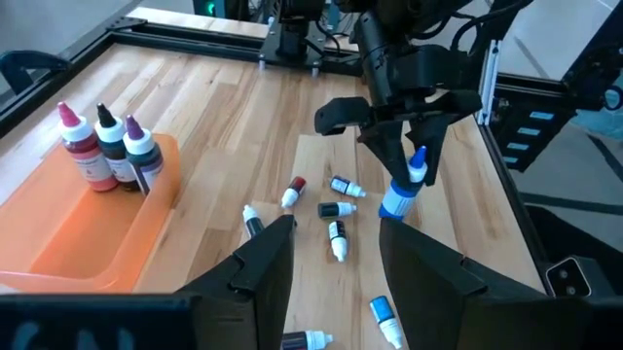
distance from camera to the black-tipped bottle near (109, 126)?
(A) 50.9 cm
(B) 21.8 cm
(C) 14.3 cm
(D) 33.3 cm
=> D
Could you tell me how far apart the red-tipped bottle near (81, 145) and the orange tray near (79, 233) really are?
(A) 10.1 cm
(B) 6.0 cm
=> A
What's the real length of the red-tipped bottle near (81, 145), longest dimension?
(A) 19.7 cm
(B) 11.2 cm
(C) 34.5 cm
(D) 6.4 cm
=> B
